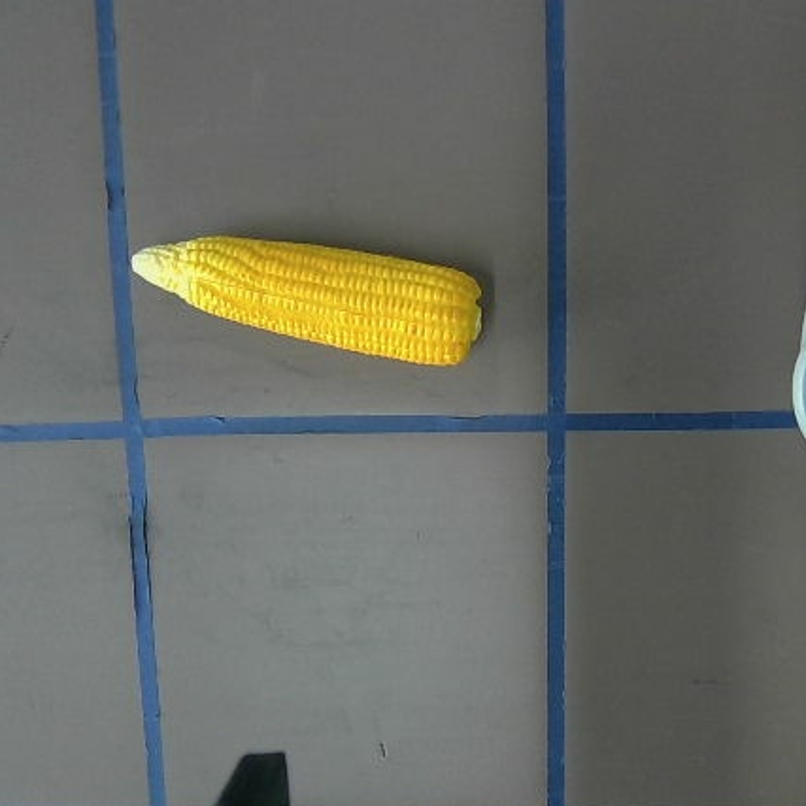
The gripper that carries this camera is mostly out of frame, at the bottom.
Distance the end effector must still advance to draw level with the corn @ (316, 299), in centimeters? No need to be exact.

29 cm

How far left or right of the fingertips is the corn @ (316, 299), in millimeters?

left 95 mm

